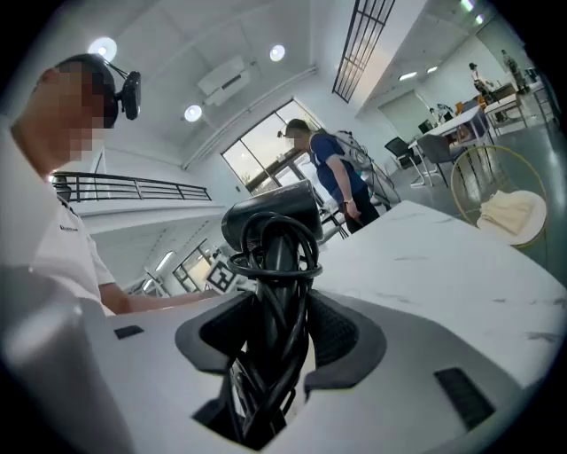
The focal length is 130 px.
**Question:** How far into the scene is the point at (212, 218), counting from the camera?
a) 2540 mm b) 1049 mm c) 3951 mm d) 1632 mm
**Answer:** c

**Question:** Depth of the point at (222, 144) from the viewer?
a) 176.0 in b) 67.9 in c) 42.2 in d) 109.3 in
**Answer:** a

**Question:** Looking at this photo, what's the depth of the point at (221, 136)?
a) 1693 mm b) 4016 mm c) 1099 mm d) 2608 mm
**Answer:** b

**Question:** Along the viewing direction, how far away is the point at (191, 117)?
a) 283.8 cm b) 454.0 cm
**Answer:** a

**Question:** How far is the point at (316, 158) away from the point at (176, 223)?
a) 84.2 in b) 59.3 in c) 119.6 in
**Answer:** c

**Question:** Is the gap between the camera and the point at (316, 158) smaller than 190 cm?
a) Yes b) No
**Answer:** a

